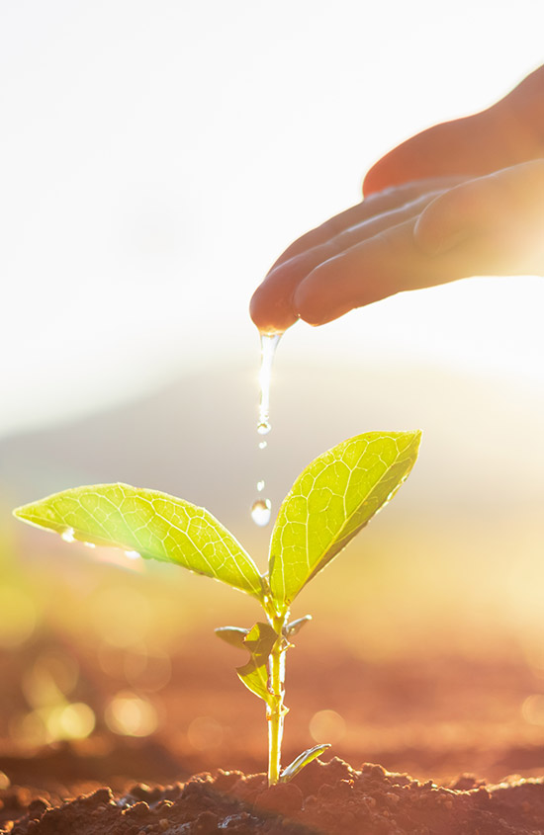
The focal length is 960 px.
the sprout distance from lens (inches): 11.0
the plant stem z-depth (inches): 10.8
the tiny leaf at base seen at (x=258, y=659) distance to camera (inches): 10.7
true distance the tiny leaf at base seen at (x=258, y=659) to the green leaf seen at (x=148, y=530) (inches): 1.9
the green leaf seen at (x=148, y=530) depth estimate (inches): 11.0
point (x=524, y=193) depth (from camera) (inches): 11.2
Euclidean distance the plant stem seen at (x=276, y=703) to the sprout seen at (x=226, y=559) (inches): 1.7
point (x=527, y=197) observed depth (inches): 11.2
